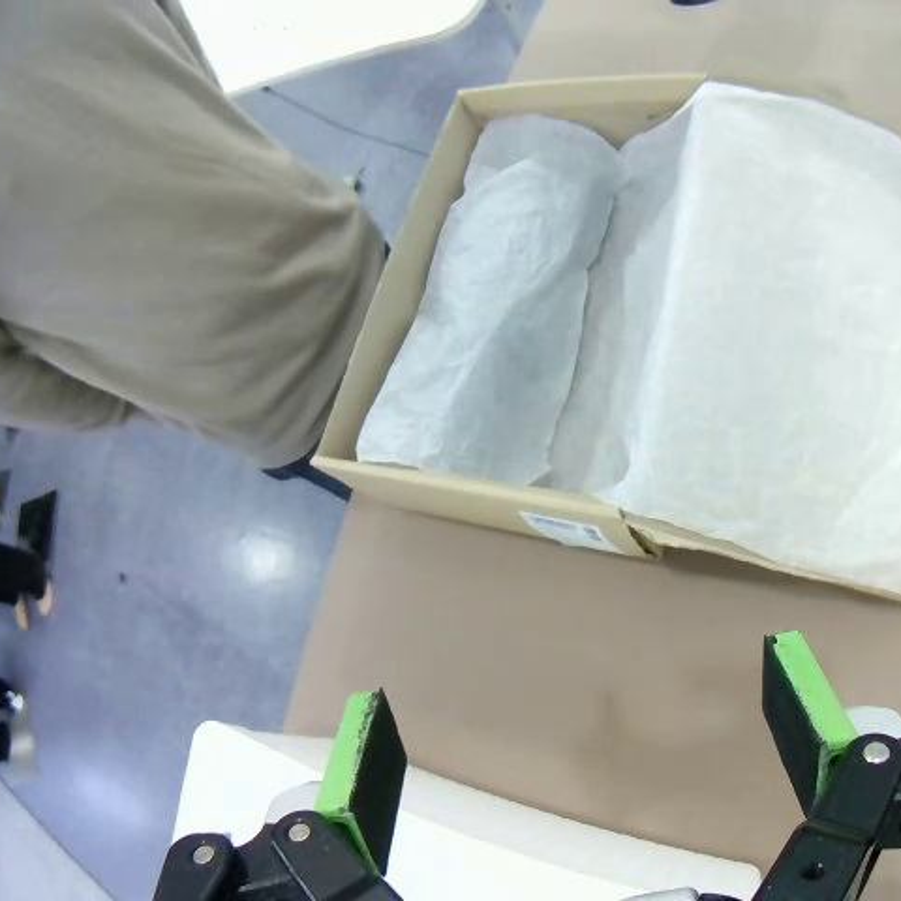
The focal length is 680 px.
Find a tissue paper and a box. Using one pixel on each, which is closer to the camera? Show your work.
Tissue paper: at (475, 389), depth ≈ 43.1 cm
Box: at (622, 107), depth ≈ 48.5 cm
Compare the depths: 43.1 < 48.5
Closer: tissue paper
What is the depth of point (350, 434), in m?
0.463
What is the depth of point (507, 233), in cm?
45.8
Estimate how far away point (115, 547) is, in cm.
208.9
